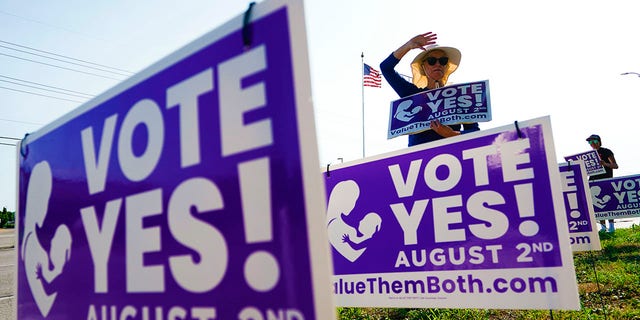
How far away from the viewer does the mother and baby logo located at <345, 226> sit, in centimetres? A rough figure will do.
162 cm
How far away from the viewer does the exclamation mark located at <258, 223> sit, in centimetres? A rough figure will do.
80 cm
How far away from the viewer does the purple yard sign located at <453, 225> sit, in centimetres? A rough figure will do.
142 cm
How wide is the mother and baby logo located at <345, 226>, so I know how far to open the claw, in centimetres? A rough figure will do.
14 cm
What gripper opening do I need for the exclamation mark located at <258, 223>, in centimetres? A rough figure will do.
4 cm
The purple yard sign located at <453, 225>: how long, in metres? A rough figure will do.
0.55 m
